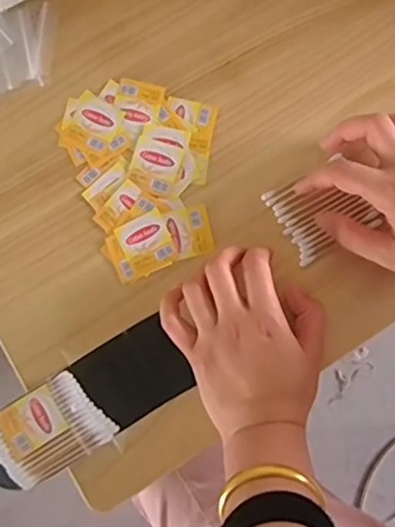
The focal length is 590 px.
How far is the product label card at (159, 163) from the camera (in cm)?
47.8
